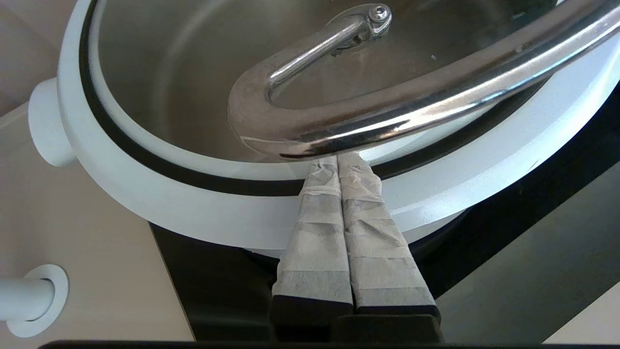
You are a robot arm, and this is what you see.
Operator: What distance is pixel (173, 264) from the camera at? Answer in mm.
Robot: 251
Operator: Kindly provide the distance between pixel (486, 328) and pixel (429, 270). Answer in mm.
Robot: 47
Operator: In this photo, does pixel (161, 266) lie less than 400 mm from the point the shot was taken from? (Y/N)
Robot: Y.
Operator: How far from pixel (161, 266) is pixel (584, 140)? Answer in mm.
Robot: 342
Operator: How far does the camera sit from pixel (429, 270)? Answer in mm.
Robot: 217
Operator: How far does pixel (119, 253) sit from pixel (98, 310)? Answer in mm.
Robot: 46
